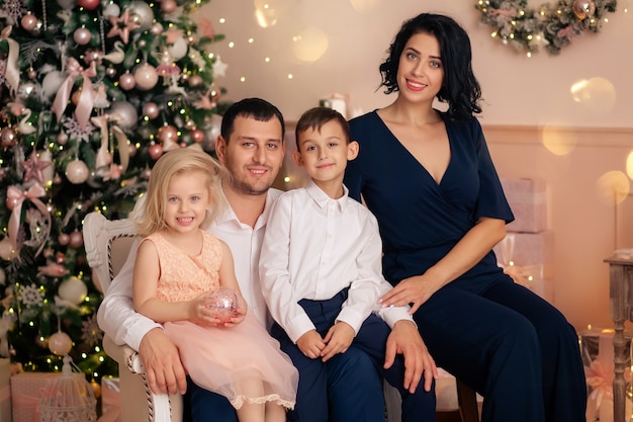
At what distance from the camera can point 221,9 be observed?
4891mm

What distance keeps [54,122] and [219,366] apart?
186 centimetres

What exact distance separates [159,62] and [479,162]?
5.28 ft

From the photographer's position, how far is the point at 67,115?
3.69 meters

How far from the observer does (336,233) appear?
2.58 m

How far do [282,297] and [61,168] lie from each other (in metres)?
1.61

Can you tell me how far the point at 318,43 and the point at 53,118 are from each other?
1.68 m

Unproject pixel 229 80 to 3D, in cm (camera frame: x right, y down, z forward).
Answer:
(-49, -73, 490)

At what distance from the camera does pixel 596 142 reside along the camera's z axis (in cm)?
437

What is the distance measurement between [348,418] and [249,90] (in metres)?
2.90

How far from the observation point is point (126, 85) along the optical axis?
369 centimetres

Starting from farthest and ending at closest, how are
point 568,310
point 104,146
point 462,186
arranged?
point 568,310 > point 104,146 > point 462,186

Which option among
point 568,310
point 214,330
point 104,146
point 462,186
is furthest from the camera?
point 568,310

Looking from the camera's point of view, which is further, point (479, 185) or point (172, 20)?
point (172, 20)

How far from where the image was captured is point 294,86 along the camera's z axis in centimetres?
483

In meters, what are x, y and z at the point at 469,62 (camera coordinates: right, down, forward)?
(0.49, -0.48, 2.81)

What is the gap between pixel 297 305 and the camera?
243 centimetres

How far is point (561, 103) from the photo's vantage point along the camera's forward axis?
444cm

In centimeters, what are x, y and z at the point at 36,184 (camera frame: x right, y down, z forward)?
(-116, -11, 361)

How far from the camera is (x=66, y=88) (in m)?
3.56

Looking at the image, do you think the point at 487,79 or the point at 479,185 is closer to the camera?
the point at 479,185

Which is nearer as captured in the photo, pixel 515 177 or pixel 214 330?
pixel 214 330

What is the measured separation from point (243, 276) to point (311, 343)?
42 cm
